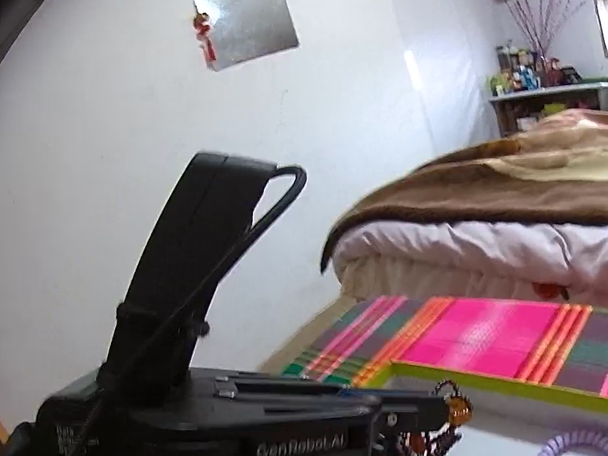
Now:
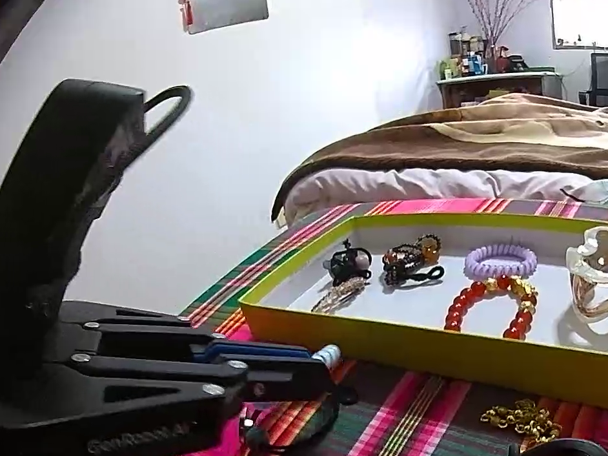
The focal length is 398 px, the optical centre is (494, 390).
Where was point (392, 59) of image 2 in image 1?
[439, 79]
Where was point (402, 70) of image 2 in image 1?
[451, 90]
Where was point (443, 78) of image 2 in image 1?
[495, 95]
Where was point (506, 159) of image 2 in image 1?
[574, 210]
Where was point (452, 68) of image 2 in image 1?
[504, 83]
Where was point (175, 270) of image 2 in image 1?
[226, 317]
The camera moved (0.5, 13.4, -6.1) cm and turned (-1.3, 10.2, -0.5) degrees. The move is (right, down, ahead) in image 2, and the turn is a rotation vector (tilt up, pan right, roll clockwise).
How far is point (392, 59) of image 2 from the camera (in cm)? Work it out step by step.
In image 1: (439, 79)
Lens distortion: too large to triangulate
Estimated depth ~ 160.7 cm
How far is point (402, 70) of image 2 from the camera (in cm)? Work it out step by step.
In image 1: (451, 90)
Lens distortion: too large to triangulate
Estimated depth ~ 171.8 cm
